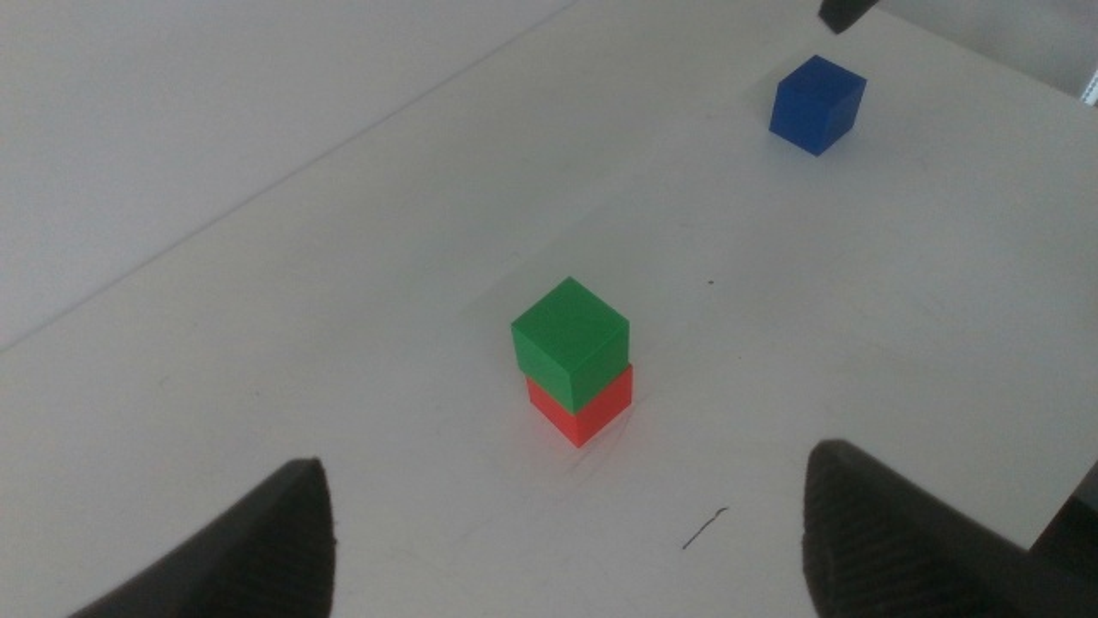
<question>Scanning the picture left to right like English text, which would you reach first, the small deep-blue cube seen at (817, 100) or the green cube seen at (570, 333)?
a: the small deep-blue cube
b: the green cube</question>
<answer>b</answer>
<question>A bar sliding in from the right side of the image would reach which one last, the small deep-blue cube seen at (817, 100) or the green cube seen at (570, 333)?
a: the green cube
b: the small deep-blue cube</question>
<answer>a</answer>
